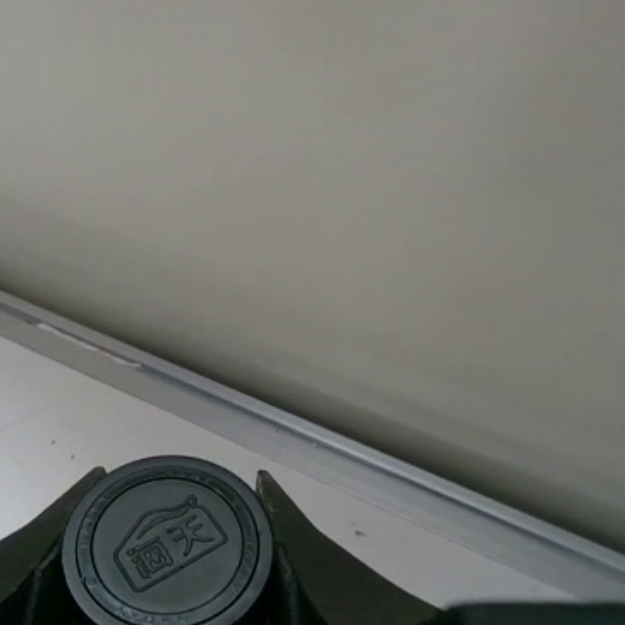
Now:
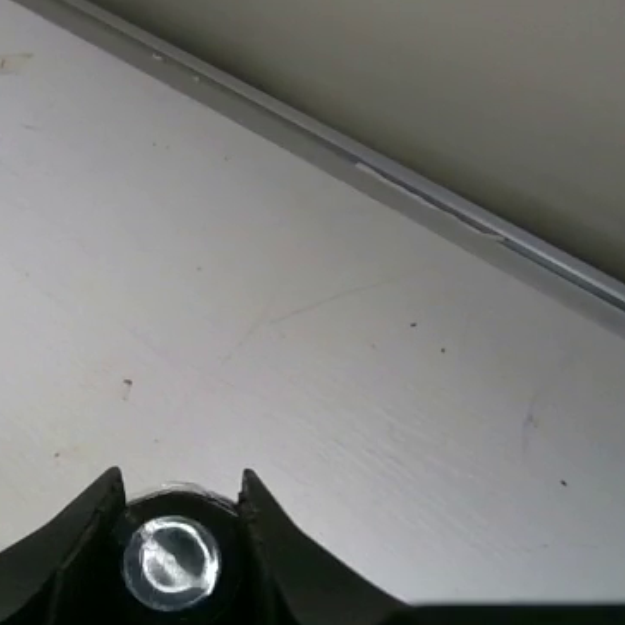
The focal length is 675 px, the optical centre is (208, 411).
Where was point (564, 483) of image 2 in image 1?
hidden
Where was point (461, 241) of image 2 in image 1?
[98, 374]
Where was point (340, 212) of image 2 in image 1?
[11, 365]
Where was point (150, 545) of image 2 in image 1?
moved
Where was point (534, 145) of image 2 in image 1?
[140, 299]
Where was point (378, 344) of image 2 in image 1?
[28, 460]
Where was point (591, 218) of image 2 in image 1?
[191, 343]
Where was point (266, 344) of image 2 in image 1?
out of view
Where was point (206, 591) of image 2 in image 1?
moved
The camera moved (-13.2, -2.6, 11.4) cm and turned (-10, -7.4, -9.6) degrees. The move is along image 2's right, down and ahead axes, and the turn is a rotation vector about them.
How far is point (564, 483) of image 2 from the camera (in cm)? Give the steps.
Same point in image 1: hidden, so can't triangulate
Depth ≈ 27.0 cm
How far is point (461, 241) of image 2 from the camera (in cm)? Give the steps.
Same point in image 1: (98, 374)
Lens distortion: small
With the camera's turn undone = (98, 374) rotated by (10, 7.4, 9.6) degrees = (202, 244)
Shift in x = 202 - 461 = -259 px
Pixels from centre = 202 - 208 = -6 px
Depth = (focal length * move right - pixels from centre * move ahead) / shift = (675 * (-13.2) - (-6) * 11.4) / (-259) = (-8910 - (-68.4)) / (-259) = -8841.6 / (-259) = 34.1 cm
